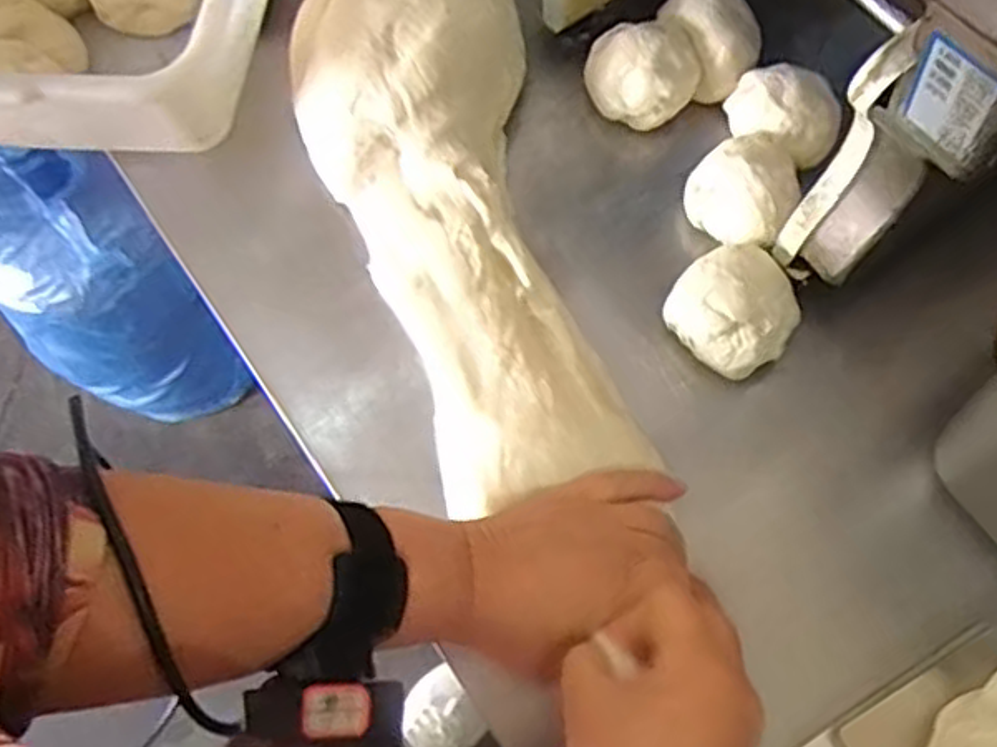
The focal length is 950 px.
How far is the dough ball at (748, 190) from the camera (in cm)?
55.0
